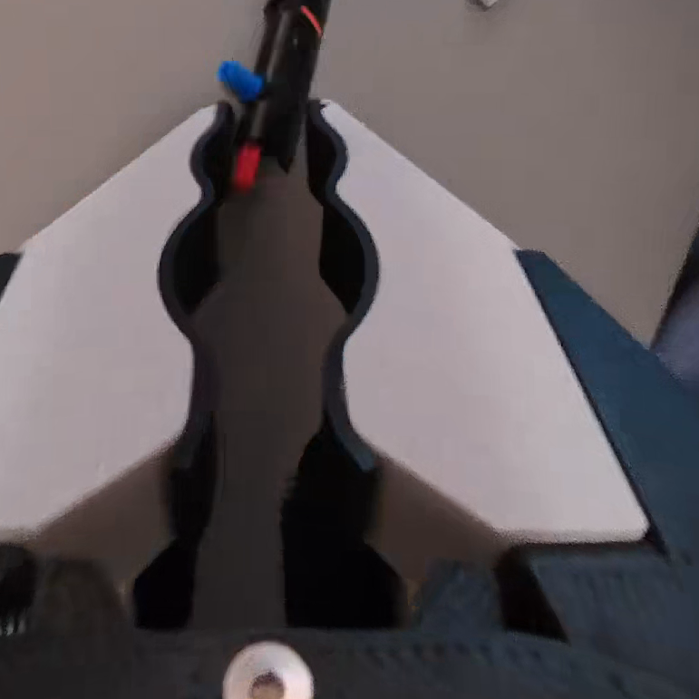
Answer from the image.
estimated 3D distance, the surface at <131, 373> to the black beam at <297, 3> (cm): 10.7
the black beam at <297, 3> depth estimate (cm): 14.9
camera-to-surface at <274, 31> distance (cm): 14.7
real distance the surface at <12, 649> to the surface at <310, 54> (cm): 13.2
